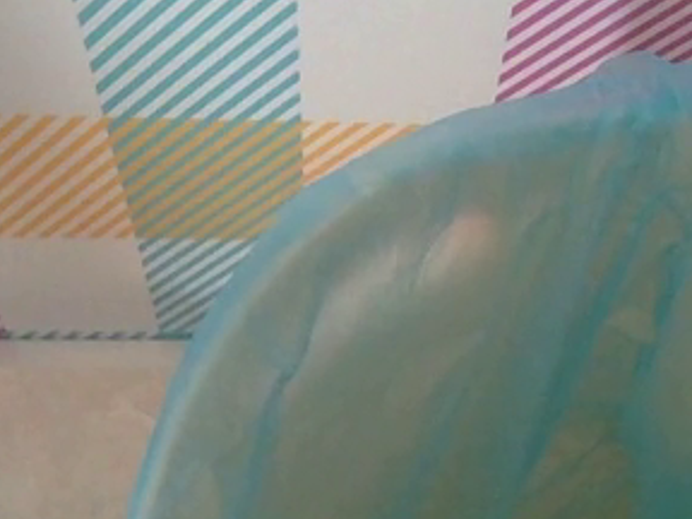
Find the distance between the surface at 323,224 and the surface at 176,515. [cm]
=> 7.5 cm
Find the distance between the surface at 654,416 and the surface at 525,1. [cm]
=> 17.6 cm
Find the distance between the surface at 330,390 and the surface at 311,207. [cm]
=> 4.5 cm
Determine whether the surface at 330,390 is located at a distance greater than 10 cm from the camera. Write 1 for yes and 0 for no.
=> 1
